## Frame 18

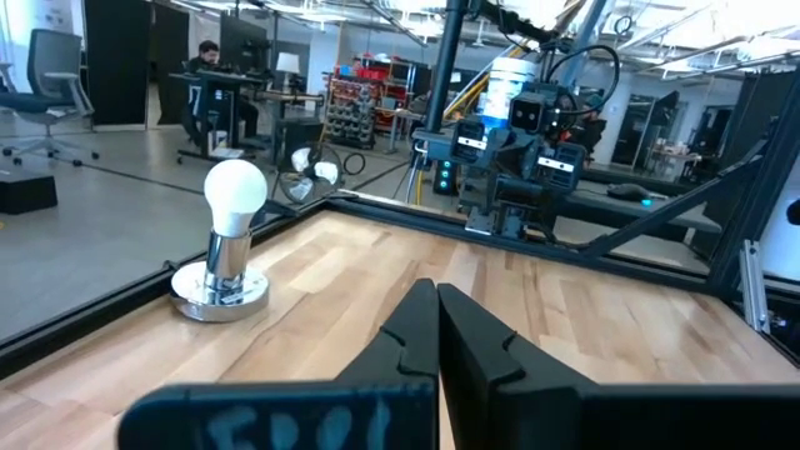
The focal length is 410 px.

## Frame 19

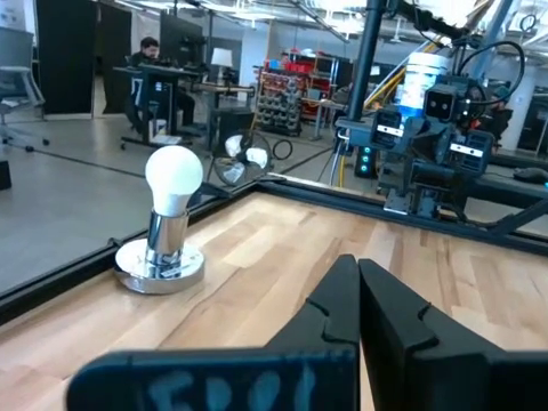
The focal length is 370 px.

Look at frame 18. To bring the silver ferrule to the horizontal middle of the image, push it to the right.
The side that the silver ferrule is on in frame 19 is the left.
